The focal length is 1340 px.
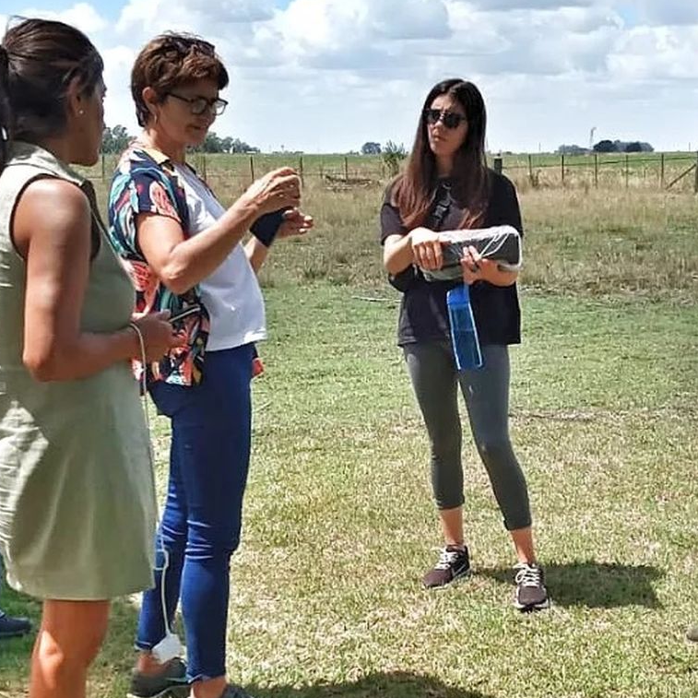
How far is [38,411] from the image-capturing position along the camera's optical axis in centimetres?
301

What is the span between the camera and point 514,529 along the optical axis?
5097 millimetres

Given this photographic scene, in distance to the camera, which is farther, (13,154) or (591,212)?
(591,212)

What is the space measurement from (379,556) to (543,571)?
2.47 ft

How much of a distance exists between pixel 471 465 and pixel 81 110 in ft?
15.2

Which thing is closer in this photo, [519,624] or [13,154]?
[13,154]

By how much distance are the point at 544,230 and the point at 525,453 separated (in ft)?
53.7

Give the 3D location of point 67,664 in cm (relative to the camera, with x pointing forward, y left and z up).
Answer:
(310, 64, -73)

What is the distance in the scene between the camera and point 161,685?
14.2 feet

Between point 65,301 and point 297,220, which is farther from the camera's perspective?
point 297,220

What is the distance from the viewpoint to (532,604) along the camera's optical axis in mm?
4962

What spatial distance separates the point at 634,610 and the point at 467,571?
796mm

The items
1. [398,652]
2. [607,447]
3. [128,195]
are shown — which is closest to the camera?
[128,195]

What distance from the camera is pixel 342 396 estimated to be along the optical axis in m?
9.80

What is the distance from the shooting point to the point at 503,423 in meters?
5.02

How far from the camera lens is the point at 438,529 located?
617cm

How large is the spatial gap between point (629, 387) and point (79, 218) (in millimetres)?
7358

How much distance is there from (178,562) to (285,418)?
4846 mm

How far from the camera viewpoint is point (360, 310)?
15198 mm

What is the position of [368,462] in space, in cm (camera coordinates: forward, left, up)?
(761, -11, -65)

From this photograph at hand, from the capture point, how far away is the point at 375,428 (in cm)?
859

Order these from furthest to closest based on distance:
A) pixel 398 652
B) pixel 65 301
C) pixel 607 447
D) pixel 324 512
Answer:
pixel 607 447, pixel 324 512, pixel 398 652, pixel 65 301

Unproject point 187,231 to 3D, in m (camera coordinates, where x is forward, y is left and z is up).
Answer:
(3.78, 0.44, 0.32)
